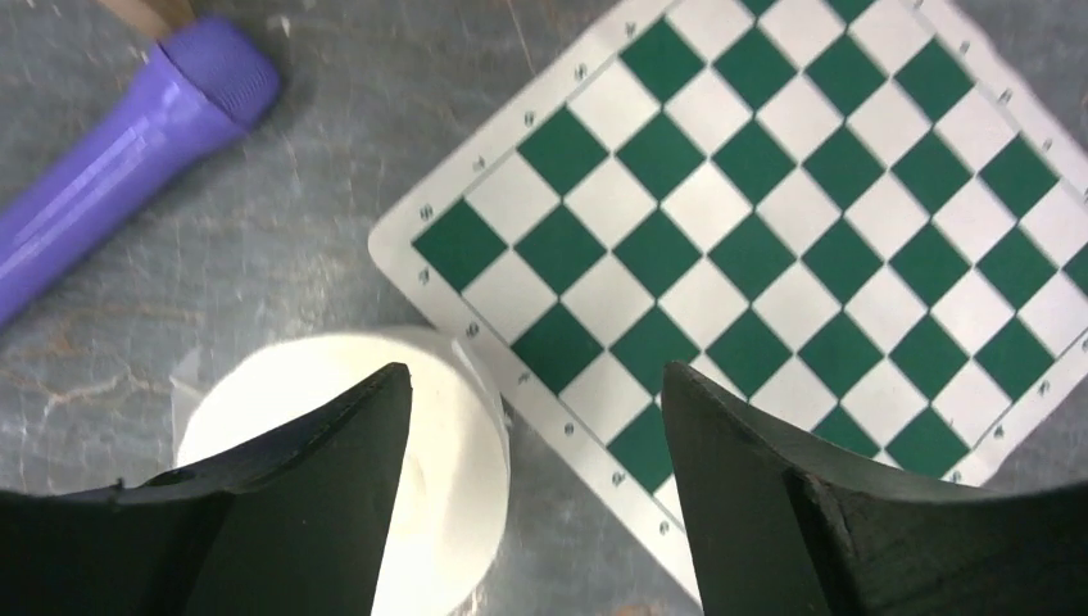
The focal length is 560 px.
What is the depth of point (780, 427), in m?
0.10
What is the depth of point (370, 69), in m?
0.29
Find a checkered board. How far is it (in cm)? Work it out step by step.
Pixel: (770, 218)
Edge pixels: (577, 41), (988, 477)
Size in pixels = sqrt((988 - 577)^2 + (477 - 41)^2) = 599 px
True size: about 33.6 cm
Distance from the camera = focal length * true size / size in pixels = 560 * 33.6 / 599 = 31.4 cm
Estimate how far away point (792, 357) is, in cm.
30.4
